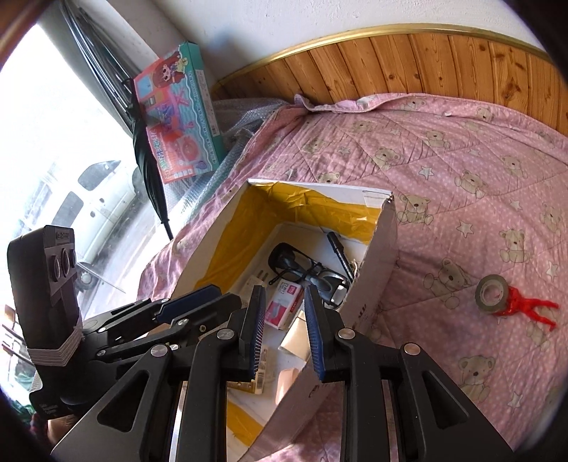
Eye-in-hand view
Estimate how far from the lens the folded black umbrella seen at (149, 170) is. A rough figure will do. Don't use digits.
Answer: Sixty centimetres
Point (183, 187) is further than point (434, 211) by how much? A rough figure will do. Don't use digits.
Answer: Fifty-one centimetres
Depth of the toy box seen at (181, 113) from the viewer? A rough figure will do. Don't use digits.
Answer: Sixty centimetres
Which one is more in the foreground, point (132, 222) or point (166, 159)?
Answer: Point (166, 159)
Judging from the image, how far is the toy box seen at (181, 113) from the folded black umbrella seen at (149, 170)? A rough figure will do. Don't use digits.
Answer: Twenty-two centimetres
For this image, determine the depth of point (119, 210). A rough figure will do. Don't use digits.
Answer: Three hundred fifty-seven centimetres
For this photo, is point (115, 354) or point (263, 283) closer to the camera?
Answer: Point (115, 354)
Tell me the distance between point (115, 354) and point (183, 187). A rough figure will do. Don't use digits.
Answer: Eighty centimetres
